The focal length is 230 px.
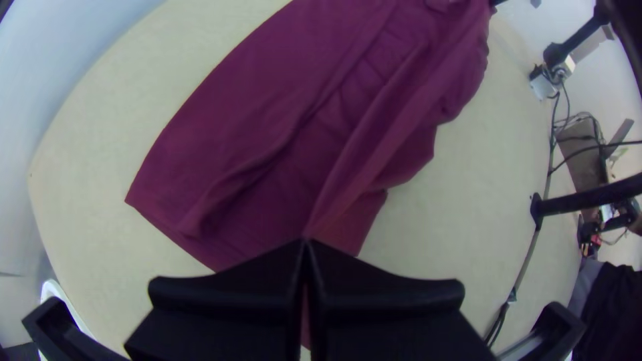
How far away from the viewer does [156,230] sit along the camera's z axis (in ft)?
0.659

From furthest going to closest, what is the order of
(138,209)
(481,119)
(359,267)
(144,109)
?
(481,119), (144,109), (138,209), (359,267)

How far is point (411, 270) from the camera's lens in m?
0.210

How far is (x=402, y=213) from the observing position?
221 millimetres

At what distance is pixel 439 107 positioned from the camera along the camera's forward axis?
23.9cm

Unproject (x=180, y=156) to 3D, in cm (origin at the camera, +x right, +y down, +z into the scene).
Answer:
(-12.9, -2.9, 21.4)

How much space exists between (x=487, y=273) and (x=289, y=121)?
0.310 m

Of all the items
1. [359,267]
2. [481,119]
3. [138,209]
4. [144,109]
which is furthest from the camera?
[481,119]

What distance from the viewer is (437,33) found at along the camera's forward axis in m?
0.265

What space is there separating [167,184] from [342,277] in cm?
21.5

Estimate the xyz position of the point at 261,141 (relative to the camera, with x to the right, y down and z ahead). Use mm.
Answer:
(-42, -42, 218)

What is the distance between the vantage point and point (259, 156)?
8.35 inches

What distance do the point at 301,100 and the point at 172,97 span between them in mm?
157

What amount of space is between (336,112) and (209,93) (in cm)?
14.2

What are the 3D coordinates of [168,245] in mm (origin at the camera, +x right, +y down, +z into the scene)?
(-138, 61, 199)

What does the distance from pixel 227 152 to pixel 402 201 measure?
18.3 cm

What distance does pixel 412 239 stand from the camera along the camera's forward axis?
217mm

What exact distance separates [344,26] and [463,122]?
20.9cm

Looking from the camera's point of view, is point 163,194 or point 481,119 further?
point 481,119

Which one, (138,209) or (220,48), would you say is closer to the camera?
(138,209)

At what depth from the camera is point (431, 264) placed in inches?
8.37

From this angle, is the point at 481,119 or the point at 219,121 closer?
the point at 219,121

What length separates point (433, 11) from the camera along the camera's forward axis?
0.906ft
